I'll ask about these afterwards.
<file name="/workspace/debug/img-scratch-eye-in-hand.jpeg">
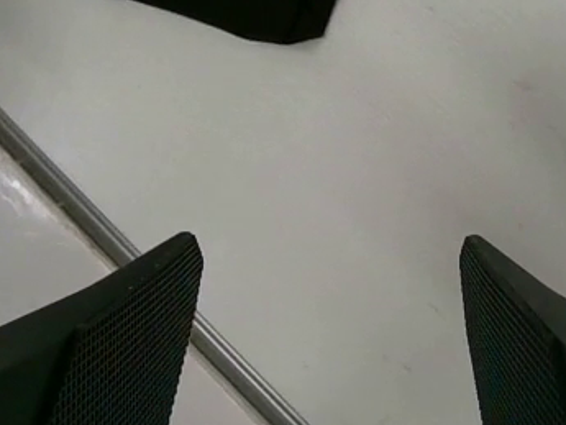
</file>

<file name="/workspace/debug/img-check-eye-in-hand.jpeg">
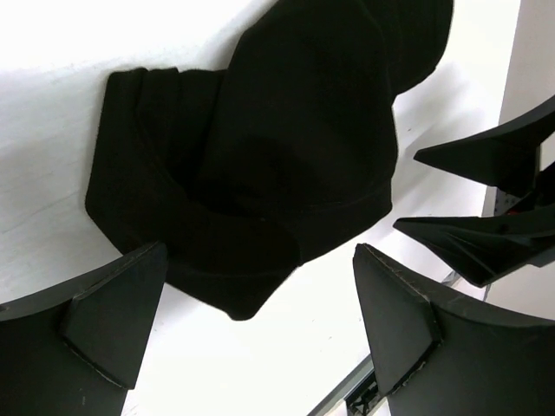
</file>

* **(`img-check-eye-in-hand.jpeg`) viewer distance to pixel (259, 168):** 19.8 cm.
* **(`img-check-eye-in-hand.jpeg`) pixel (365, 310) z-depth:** 13.1 cm.
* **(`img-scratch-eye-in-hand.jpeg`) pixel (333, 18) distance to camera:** 36.4 cm.
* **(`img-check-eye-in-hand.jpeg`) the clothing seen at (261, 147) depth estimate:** 19.0 cm.
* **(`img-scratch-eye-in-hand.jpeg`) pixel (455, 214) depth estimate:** 36.8 cm.
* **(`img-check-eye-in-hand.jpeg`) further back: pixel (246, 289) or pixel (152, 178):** Pixel (246, 289).
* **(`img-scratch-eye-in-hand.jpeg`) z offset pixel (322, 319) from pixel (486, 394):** 32.9 cm.
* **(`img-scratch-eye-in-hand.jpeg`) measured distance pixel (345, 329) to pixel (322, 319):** 1.8 cm.
